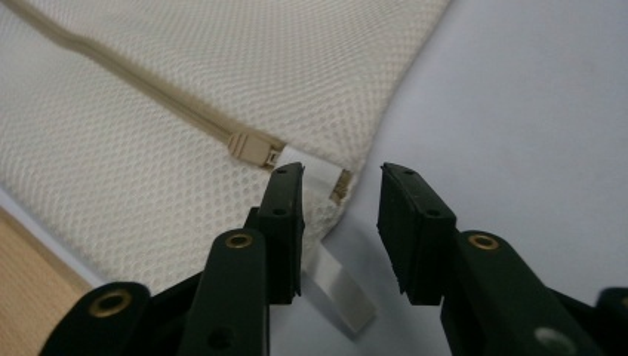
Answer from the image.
how about the point at (437, 297), is it farther than 5.5 in from the camera

No.

depth from camera for the zipper slider at (252, 147)

4.8 in.

